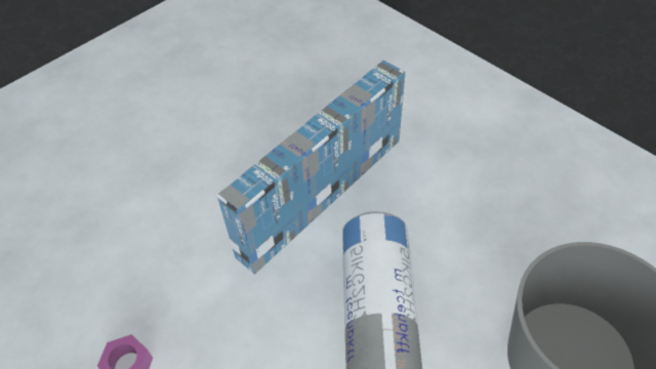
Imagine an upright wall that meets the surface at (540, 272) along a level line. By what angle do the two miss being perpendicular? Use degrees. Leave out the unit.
84

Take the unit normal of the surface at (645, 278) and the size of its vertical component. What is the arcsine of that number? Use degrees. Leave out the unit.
6

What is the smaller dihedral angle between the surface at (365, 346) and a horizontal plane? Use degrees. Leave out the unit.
30

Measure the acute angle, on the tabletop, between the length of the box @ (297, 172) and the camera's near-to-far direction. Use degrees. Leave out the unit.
44

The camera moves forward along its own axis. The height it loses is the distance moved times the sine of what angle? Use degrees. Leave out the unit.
52

